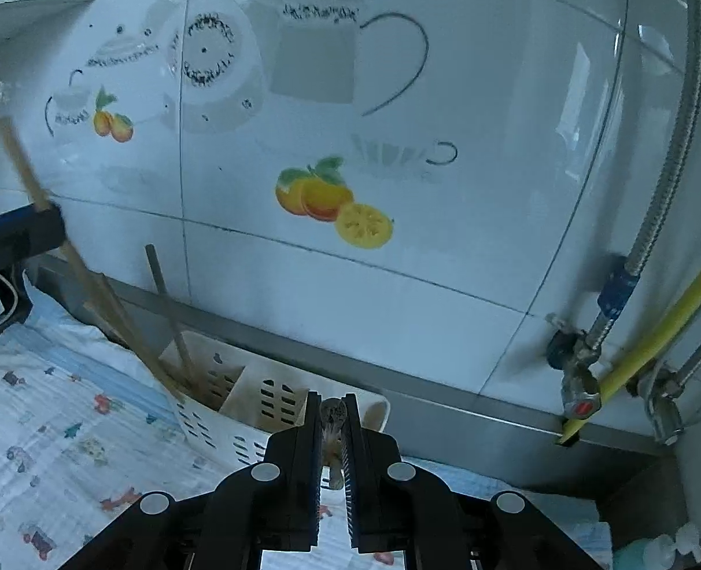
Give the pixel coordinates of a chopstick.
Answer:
(335, 430)

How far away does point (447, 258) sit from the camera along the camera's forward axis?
0.277m

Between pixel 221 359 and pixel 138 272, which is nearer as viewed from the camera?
pixel 221 359

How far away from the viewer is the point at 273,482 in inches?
2.78

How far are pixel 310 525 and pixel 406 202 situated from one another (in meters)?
0.234

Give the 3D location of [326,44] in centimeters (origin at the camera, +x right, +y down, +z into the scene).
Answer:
(-1.4, -17.1, 21.0)

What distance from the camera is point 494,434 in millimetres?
330

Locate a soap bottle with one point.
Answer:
(657, 555)

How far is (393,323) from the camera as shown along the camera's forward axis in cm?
32.3

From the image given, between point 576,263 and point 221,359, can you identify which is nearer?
point 576,263

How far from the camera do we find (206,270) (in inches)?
13.54

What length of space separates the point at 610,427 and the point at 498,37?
0.411m

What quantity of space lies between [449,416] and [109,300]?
32.1 centimetres

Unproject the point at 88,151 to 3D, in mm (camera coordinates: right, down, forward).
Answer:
(-285, -156, 297)

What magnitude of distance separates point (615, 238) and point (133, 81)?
43.7 cm

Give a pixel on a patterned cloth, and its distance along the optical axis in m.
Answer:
(39, 471), 0.249 m

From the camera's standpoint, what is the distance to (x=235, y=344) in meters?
0.353

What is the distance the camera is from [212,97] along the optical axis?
0.247 metres

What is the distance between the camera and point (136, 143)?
0.282 m

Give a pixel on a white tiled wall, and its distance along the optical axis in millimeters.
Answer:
(386, 95), 223 millimeters

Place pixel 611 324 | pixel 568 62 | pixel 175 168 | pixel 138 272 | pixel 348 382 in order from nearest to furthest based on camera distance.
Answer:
pixel 568 62, pixel 611 324, pixel 175 168, pixel 348 382, pixel 138 272
